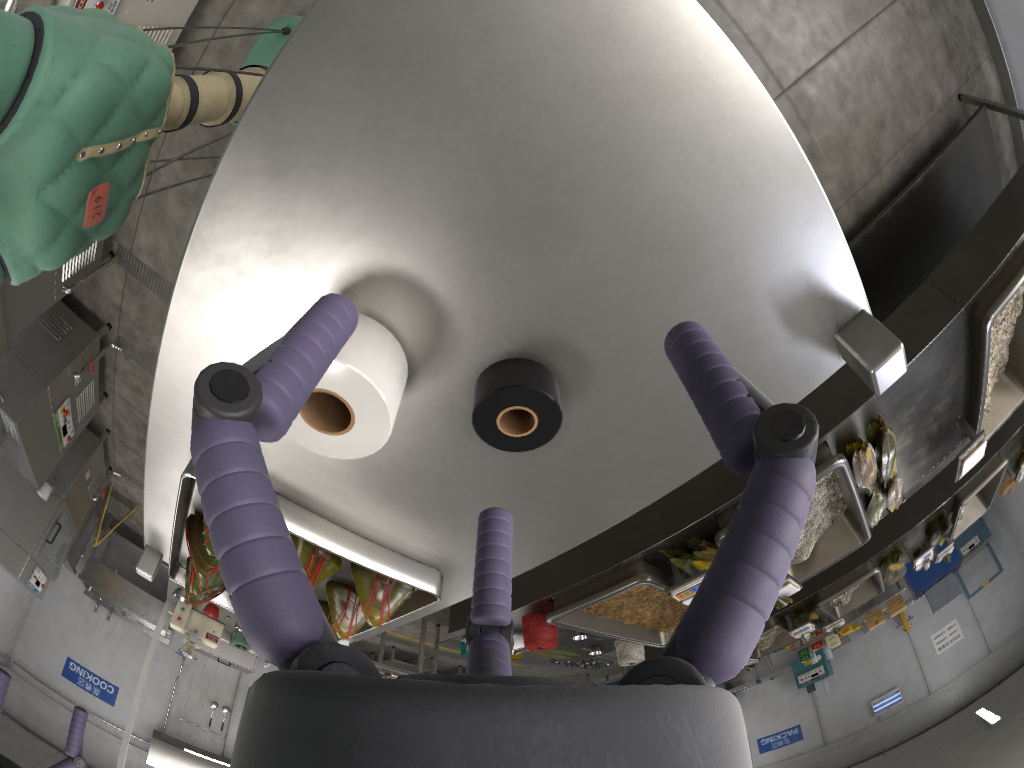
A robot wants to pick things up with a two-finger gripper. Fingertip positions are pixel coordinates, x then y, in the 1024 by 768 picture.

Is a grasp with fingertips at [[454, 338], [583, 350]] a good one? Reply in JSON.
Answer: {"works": false, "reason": "slips"}

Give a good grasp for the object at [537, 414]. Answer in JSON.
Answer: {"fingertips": [[458, 399], [573, 395]]}

